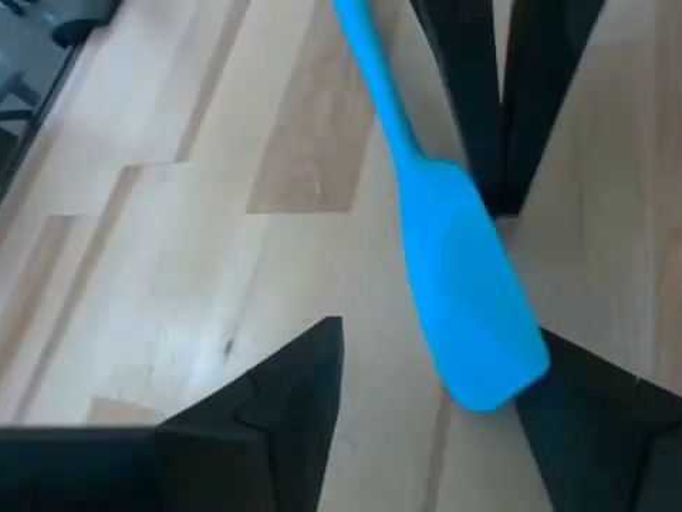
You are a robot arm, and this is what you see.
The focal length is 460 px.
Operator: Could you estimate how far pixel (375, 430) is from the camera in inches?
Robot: 4.8 inches
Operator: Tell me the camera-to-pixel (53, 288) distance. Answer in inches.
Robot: 8.8 inches
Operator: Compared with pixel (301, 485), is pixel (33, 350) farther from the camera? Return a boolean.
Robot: True
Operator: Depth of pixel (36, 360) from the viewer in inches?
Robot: 8.1 inches
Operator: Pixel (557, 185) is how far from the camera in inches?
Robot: 4.8 inches
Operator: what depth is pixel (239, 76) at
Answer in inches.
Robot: 8.6 inches
